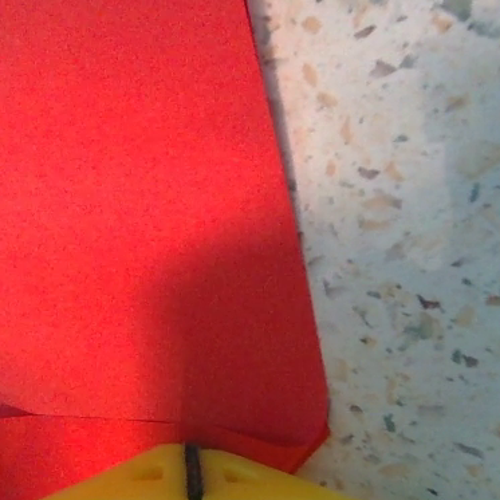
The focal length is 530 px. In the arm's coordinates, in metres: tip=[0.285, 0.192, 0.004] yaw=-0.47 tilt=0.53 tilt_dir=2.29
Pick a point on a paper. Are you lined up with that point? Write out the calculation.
Paper: pixel (81, 193)
Going straight down, the gripper lands at: (198, 472)
Error right in the image ~ -0.020 m
Error up in the image ~ 0.048 m
Image right, in the arm's axes = (cos(yaw), sin(yaw)) = (cos(-0.47), sin(-0.47)) = (0.892, -0.453)
Image up, in the arm's axes = (-sin(yaw), cos(yaw)) = (0.453, 0.892)
Move = error right * image right + error up * image up = -0.020 * (0.892, -0.453) + 0.048 * (0.453, 0.892) = (0.004, 0.052) m
New position = tip + move = (0.285, 0.192) + (0.004, 0.052) = (0.289, 0.244) m
Distance to move = sqrt(0.004**2 + 0.052**2) = 0.052 m
Lined up (within 0.02 m)? 0.052 >= 0.02, so no
